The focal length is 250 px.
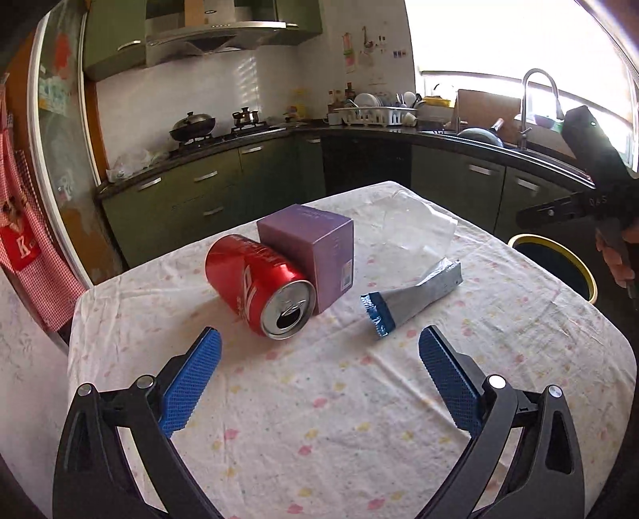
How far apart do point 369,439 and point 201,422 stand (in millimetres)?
123

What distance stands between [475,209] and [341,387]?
0.863 metres

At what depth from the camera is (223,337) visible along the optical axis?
0.706 feet

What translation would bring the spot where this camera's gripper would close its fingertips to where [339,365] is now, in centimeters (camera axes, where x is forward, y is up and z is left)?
(5.3, -4.7, -1.8)

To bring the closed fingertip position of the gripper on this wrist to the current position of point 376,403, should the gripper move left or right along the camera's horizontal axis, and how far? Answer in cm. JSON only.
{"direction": "right", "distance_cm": 4.3}

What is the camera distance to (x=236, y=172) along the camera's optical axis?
4.413 feet

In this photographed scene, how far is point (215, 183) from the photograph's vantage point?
4.256 feet

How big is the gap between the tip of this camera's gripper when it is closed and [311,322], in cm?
9.5

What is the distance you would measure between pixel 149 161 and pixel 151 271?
57.32 inches

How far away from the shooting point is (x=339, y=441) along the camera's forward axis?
0.431 feet

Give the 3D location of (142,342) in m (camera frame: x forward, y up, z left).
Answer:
(0.208, -0.087, 0.190)

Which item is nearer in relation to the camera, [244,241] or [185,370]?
[185,370]

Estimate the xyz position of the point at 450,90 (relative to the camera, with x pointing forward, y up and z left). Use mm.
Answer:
(1015, 1019, -784)

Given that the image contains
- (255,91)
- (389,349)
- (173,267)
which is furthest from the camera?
(255,91)

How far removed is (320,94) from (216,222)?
1.338m

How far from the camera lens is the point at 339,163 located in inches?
49.40

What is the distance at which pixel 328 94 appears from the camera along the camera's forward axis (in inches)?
63.67

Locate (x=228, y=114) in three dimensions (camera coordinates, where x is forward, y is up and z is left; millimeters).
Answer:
(1575, 1159, 689)

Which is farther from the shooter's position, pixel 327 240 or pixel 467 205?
pixel 467 205

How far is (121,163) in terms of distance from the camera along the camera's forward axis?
1.101m

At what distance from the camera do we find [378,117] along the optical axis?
3.855 feet

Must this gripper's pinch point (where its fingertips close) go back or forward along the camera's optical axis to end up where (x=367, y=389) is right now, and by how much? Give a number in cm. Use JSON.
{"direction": "forward", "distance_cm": 3.2}

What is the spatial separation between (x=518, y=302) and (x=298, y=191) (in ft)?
5.217

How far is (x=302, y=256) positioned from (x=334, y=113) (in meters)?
1.562

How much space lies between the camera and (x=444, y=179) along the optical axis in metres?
0.808

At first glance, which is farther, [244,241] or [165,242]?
[165,242]

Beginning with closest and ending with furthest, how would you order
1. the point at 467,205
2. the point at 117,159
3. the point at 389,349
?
the point at 389,349 < the point at 467,205 < the point at 117,159
